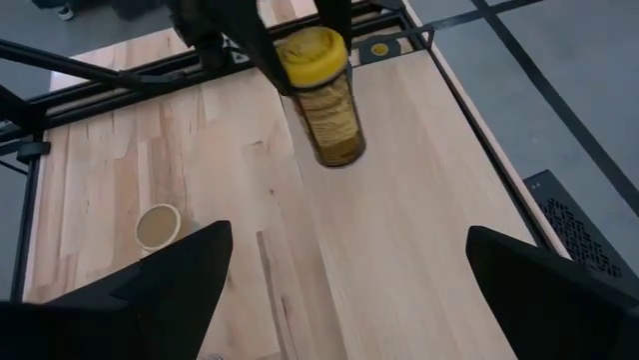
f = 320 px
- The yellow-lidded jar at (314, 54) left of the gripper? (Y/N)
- Y.
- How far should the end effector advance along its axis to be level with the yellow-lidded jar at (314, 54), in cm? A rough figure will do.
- The yellow-lidded jar at (314, 54) is 13 cm ahead.
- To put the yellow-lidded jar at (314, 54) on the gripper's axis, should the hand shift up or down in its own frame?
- Move the gripper up.
